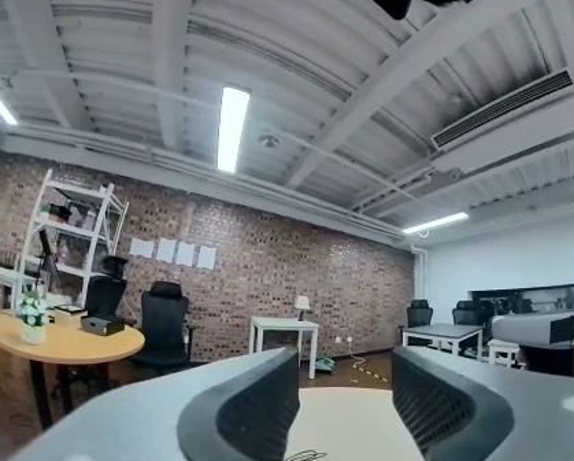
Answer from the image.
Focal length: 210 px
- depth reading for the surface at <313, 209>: 345 centimeters.
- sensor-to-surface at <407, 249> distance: 415 centimeters.
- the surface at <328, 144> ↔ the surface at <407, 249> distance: 338 centimeters.
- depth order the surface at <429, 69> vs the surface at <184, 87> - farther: The surface at <184, 87>.
